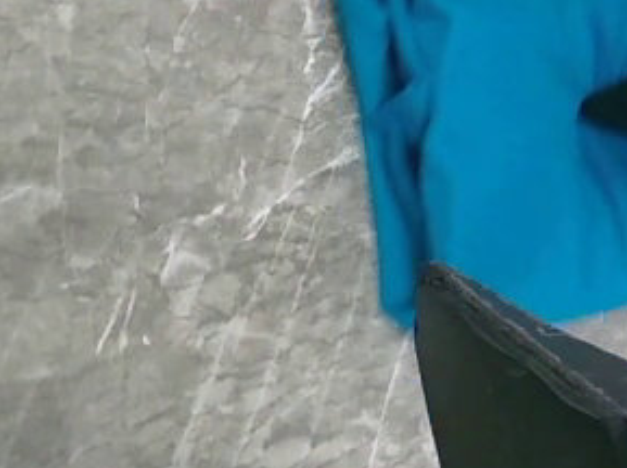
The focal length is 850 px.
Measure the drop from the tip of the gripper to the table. ~17.7 centimeters
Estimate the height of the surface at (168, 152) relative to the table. ~0.0 centimeters
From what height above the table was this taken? ~30.5 centimeters
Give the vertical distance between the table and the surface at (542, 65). ~1.9 centimeters
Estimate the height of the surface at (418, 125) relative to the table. ~2.1 centimeters
